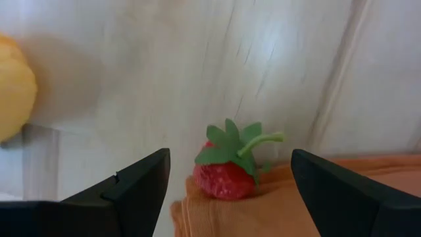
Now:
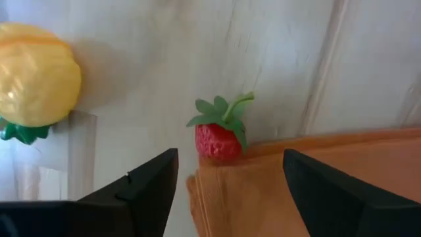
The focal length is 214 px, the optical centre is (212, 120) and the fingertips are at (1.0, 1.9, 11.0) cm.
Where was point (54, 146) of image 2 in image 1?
[5, 165]
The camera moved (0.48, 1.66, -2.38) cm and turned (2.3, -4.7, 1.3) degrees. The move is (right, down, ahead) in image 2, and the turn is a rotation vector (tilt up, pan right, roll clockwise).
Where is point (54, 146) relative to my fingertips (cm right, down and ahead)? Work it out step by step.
In image 1: (5, 165)
Lens distortion: small
Corrected for the turn = (5, 165) rotated by (-2.3, 4.7, -1.3) degrees = (36, 175)
Disparity in y = 175 - 146 = 29 px
Pixels from centre = 175 - 120 = 55 px
Depth = (focal length · move down - pixels from centre · move ahead) / disparity = (214 · 1.66 - 55 · (-2.38)) / 29 = (355.24 - (-130.9)) / 29 = 486.14 / 29 = 16.8 cm
Right of the camera = (x - centre x) · depth / focal length = (54 - 212) · 16.8 / 214 = -12.4 cm
Down from the camera = (y - centre y) · depth / focal length = (146 - 120) · 16.8 / 214 = 2.0 cm
Offset = (right, down, depth) - fingertips = (-12.4, 2.0, 16.8) - (1.0, 1.9, 11.0) = (-13.4, 0.1, 5.8) cm
Is that point where the fingertips would close? no
